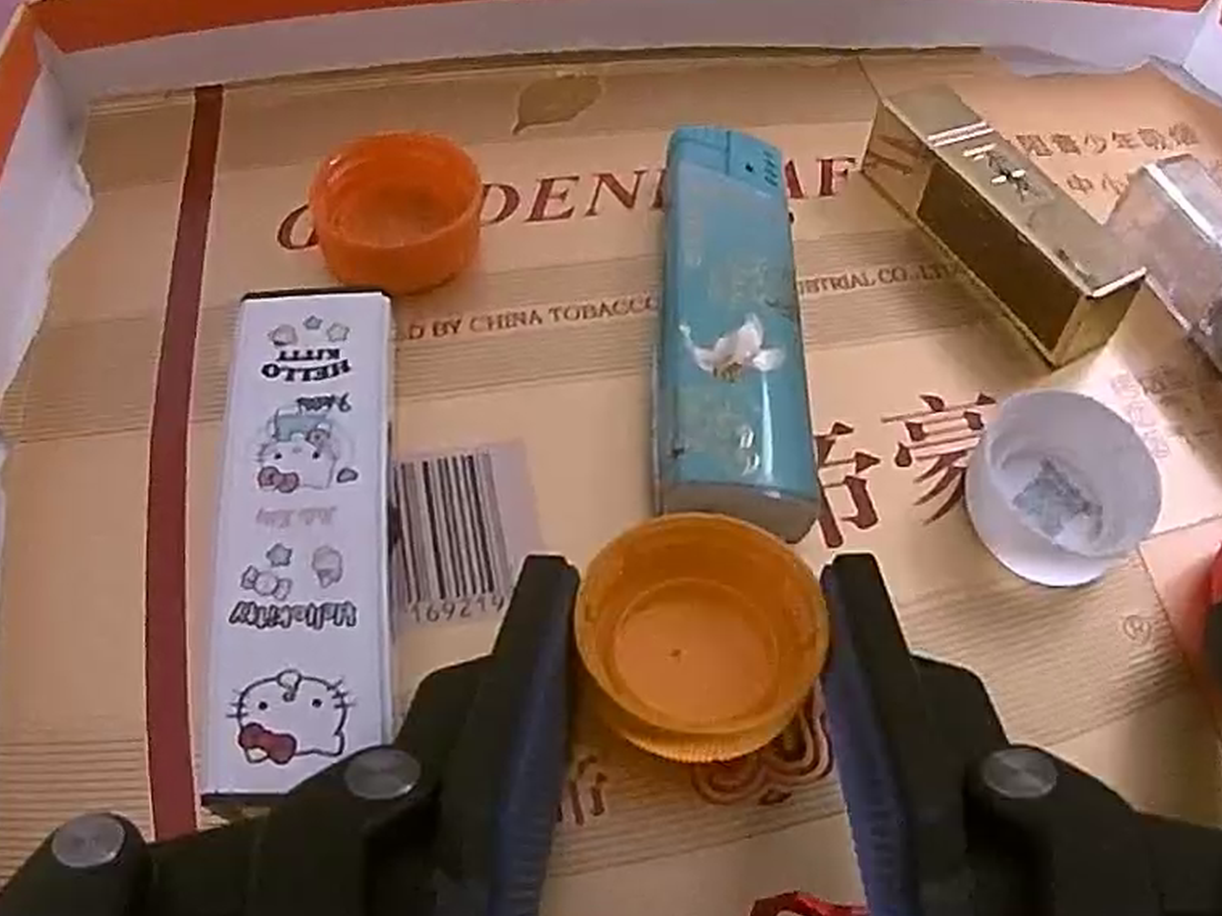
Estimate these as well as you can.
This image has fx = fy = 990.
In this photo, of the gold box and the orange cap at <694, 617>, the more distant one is the gold box.
